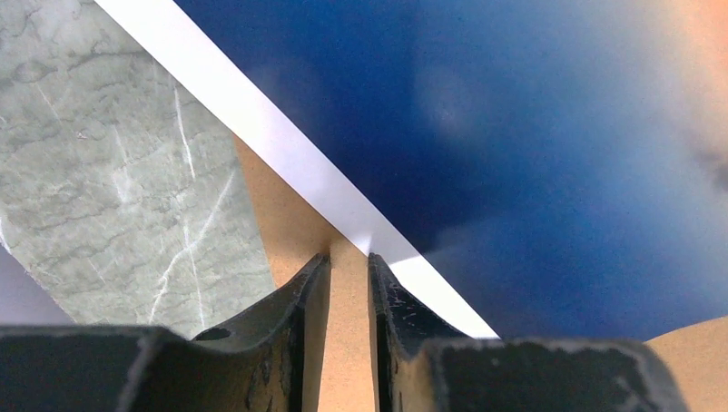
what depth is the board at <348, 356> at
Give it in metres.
That's 0.184 m.
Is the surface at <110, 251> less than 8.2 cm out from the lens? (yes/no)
No.
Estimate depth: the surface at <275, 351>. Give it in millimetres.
The camera is 64 mm from the surface at <275, 351>.
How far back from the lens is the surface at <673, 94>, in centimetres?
About 11.5 cm.
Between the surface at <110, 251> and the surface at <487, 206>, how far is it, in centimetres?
Straight line: 14.9 cm.
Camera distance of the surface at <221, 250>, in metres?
Roughly 0.155 m from the viewpoint.
